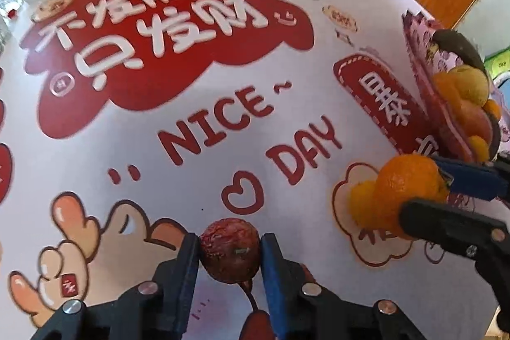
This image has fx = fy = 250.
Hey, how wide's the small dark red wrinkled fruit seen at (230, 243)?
2.6 centimeters
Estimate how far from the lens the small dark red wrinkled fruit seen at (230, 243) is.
11.0 centimeters
